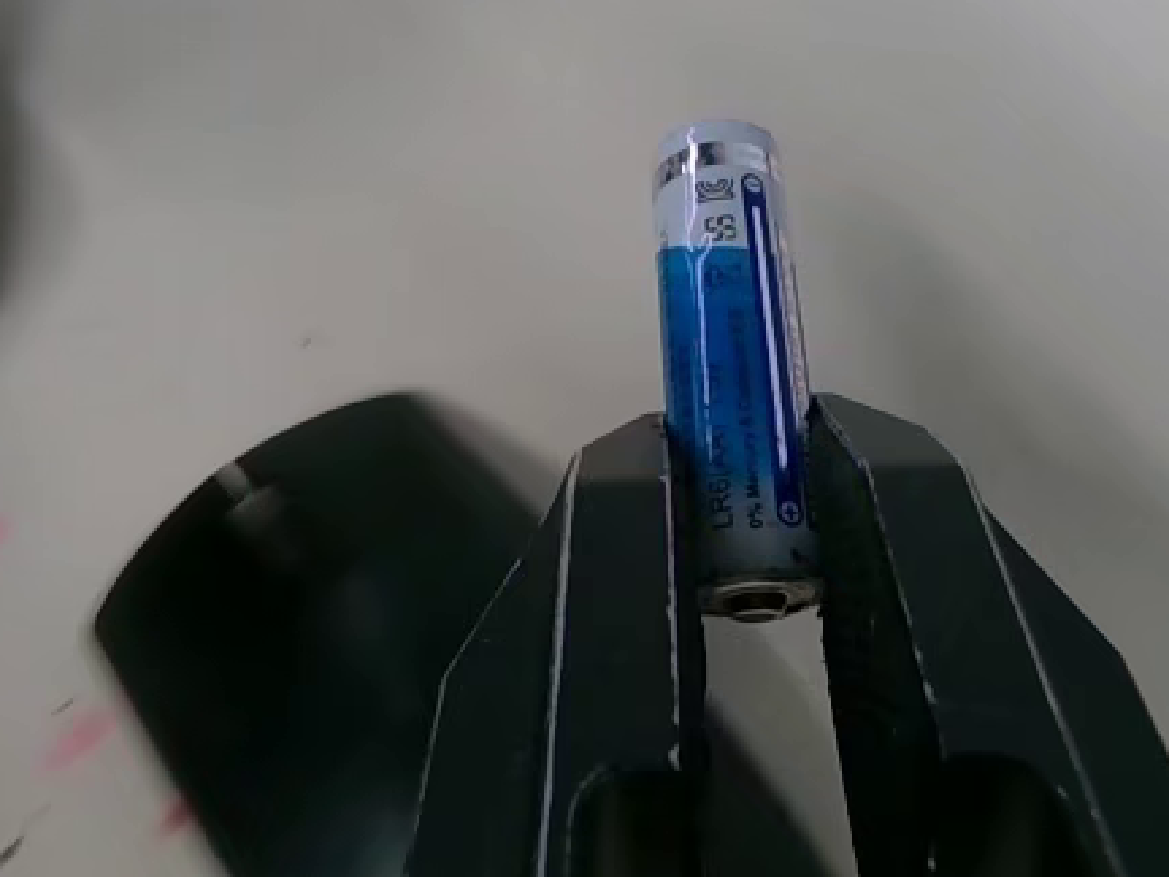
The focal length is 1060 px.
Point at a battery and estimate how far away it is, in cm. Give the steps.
Location: (729, 293)
Edges: (664, 374), (804, 366)
Span in the image = sqrt((804 - 664)^2 + (374 - 366)^2) = 140 px
Actual span: about 1.3 cm
Distance = focal length * actual span / span in the image = 1060 * 1.3 / 140 = 9.8 cm
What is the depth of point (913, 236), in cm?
17.5
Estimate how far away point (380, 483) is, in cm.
14.7
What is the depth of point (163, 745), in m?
0.133
